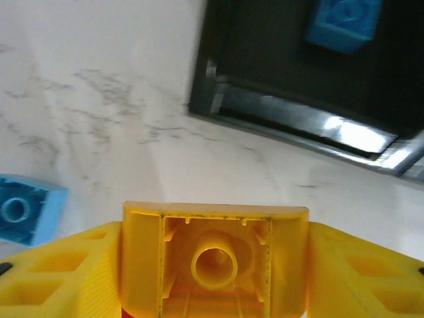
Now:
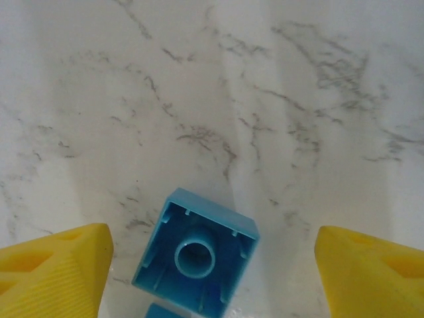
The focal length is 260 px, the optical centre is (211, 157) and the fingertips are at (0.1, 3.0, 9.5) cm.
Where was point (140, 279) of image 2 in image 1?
out of view
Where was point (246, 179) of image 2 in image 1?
[65, 164]
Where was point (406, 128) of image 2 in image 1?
[159, 122]
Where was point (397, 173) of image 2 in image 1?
[158, 149]
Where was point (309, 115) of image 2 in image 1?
[101, 121]
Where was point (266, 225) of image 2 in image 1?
[82, 192]
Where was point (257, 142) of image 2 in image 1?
[70, 141]
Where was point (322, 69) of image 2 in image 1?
[105, 94]
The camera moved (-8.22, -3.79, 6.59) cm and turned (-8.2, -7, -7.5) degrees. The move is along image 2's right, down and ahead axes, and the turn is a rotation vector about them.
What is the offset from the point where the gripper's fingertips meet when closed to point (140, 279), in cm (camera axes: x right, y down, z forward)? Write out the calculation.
In image 1: out of view, so can't triangulate
Depth ≈ 8.5 cm
Right of the camera = (x - centre x) × depth / focal length = (140 - 211) × 8.5 / 260 = -2.3 cm
Down from the camera = (y - centre y) × depth / focal length = (279 - 157) × 8.5 / 260 = 4.0 cm
From the fingertips = (right, down, depth) - fingertips = (-2.3, 4.0, 8.5) - (0.1, 3.0, 9.5) = (-2.4, 1.0, -1.0) cm
If I closed now, would that point be between the fingertips? maybe
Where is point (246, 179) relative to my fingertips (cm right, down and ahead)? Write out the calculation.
In image 1: (65, 164)
Lens distortion: small
Corrected for the turn = (65, 164) rotated by (8.2, 7, 7.5) degrees = (106, 111)
Disparity in x = 106 - 246 = -140 px
Pixels from centre = 106 - 211 = -105 px
Depth = (focal length × move right - pixels from centre × move ahead) / disparity = (260 × (-8.22) - (-105) × 6.59) / (-140) = (-2137.2 - (-691.95)) / (-140) = -1445.25 / (-140) = 10.3 cm
Right of the camera = (x - centre x) × depth / focal length = (246 - 211) × 10.3 / 260 = 1.4 cm
Down from the camera = (y - centre y) × depth / focal length = (179 - 157) × 10.3 / 260 = 0.9 cm
From the fingertips = (right, down, depth) - fingertips = (1.4, 0.9, 10.3) - (0.1, 3.0, 9.5) = (1.3, -2.1, 0.8) cm
If I closed now, would that point be between the fingertips? no
